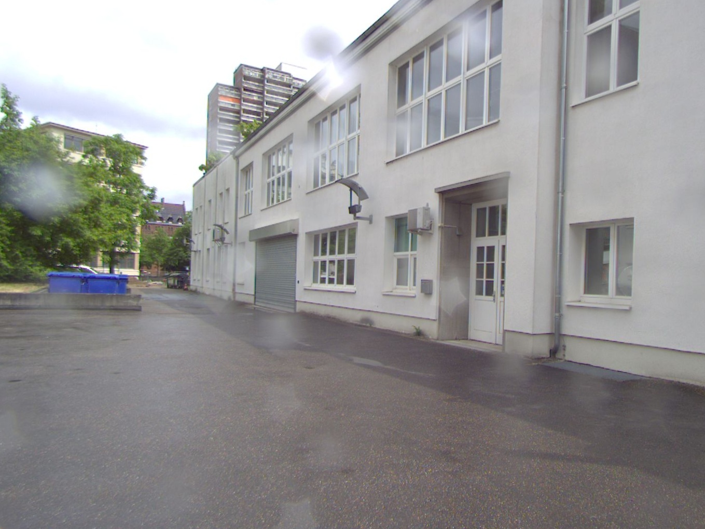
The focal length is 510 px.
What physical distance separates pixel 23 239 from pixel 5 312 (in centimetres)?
1042

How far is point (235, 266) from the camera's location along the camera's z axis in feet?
101

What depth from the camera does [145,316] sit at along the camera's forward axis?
647 inches

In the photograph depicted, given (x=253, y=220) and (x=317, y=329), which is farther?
(x=253, y=220)

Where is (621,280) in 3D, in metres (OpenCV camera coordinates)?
(5.08, 0.29, 9.31)

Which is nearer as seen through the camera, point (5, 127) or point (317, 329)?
point (317, 329)

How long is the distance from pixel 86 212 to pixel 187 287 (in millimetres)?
14191

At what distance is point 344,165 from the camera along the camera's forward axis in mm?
17900

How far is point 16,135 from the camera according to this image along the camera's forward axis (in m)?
24.3

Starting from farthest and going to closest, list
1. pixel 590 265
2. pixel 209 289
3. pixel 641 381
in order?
pixel 209 289 > pixel 590 265 > pixel 641 381

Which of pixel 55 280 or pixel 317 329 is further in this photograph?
pixel 55 280

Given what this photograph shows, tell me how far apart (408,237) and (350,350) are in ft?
15.9

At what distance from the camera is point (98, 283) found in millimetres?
21913

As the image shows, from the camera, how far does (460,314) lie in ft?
40.8

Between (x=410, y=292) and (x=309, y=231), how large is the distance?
8.47 metres

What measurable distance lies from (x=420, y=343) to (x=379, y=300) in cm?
393

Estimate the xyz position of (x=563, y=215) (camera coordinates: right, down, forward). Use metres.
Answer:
(4.00, -0.89, 9.48)

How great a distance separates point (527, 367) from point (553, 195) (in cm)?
322

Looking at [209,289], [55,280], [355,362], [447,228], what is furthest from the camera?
[209,289]

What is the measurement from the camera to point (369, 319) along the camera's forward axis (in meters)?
15.3

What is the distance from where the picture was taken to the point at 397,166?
1394cm

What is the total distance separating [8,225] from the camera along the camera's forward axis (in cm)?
2509

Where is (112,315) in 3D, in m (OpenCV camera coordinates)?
(-8.14, 1.68, 17.95)
